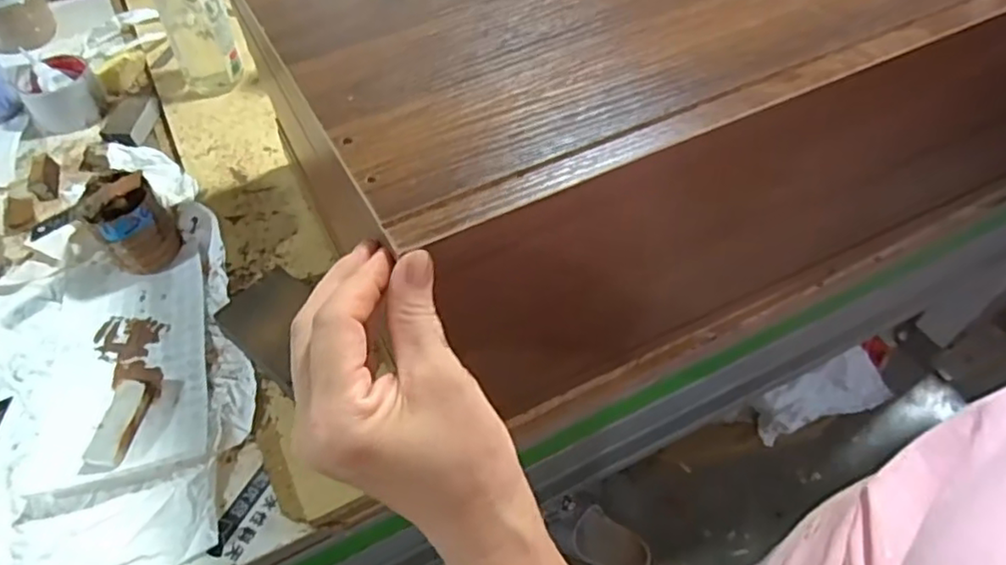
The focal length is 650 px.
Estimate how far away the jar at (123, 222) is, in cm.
59.5
